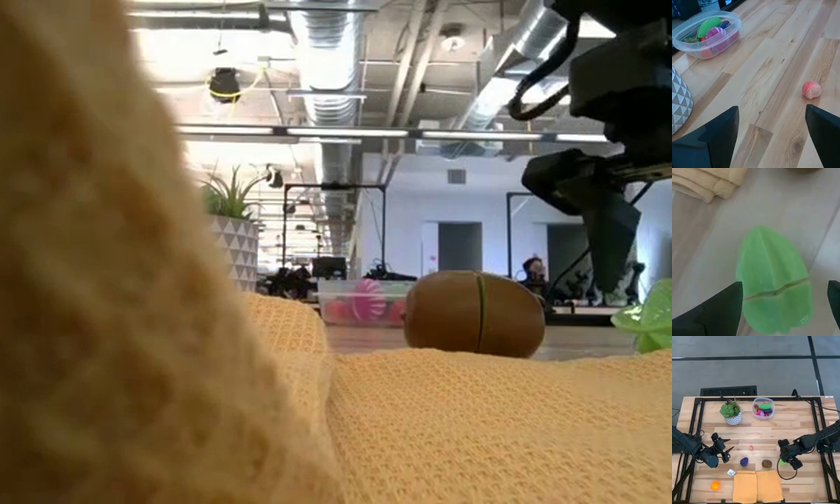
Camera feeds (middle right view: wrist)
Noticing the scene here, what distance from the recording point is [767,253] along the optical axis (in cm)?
11.4

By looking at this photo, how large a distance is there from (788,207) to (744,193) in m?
0.039

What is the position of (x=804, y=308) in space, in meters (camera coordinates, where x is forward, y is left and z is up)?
(0.114, -0.033, -0.038)

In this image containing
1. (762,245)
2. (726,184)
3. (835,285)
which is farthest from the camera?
(726,184)

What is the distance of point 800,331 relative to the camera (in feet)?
0.475

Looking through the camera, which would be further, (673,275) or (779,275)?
(673,275)

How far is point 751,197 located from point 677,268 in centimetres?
8.7

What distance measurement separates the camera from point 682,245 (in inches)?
6.05

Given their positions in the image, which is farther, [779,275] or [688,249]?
[688,249]

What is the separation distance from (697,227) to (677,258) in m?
0.031

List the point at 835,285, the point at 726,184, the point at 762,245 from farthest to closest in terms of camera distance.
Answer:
the point at 726,184 > the point at 762,245 > the point at 835,285

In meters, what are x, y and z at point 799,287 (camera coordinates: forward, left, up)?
(0.113, -0.029, -0.023)

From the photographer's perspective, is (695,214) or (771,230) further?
(695,214)

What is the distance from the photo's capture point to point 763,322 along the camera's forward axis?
115mm

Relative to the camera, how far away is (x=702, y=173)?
0.141 m

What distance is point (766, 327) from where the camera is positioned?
4.51 inches

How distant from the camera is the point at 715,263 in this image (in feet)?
0.497

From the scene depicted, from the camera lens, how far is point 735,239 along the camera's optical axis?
0.496 feet

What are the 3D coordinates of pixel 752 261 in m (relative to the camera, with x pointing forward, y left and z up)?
(0.117, 0.002, -0.007)

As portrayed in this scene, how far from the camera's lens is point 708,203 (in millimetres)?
153

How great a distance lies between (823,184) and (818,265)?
7.0 cm

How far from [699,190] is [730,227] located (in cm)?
3.7

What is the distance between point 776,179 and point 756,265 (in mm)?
81
